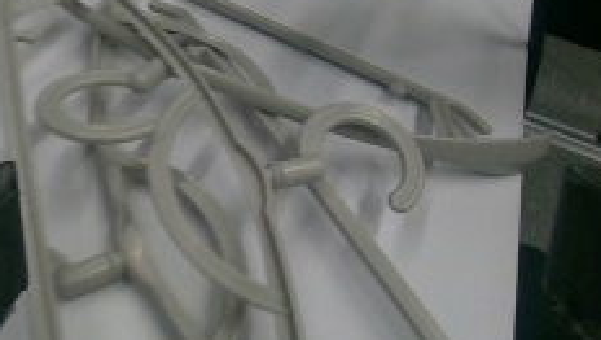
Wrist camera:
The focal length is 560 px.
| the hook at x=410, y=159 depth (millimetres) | 286 |
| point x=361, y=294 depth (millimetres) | 265 |
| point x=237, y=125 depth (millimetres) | 318 |
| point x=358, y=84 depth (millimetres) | 367 |
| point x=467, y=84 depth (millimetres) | 390 |
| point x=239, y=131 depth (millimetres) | 316 |
